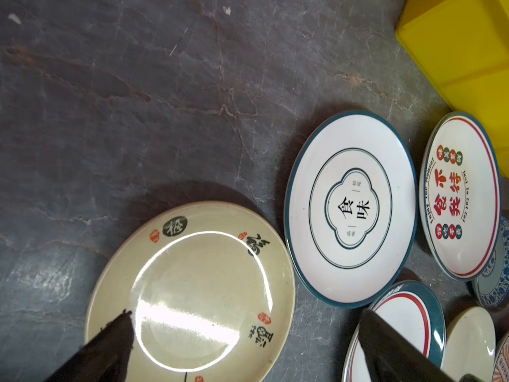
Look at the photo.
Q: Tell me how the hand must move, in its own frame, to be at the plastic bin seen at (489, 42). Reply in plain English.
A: In gripper coordinates, the offset from the fingertips to the plastic bin is 240 mm right, 110 mm up and 198 mm forward.
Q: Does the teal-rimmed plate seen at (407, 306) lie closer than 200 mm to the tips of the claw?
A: No
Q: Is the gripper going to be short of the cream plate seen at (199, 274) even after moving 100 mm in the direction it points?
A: No
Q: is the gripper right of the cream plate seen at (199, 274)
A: Yes
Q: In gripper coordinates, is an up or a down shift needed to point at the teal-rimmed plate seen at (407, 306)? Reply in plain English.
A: In the gripper's own frame, the vertical direction toward the teal-rimmed plate seen at (407, 306) is down.
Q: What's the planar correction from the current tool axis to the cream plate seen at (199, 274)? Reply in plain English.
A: To line the gripper up with the cream plate seen at (199, 274) in its own frame, it should move 35 mm left and 48 mm down.
